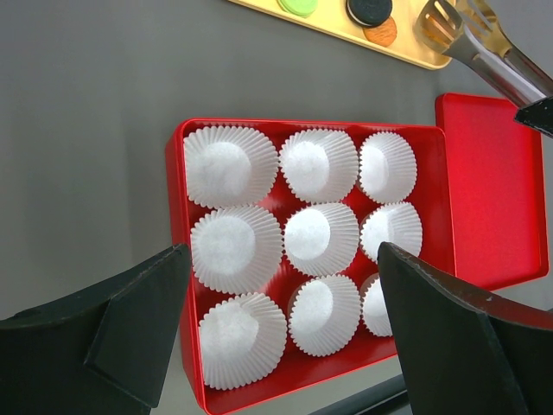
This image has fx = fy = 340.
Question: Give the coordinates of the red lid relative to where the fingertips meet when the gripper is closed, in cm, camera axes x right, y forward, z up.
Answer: (28.2, 29.3, 9.1)

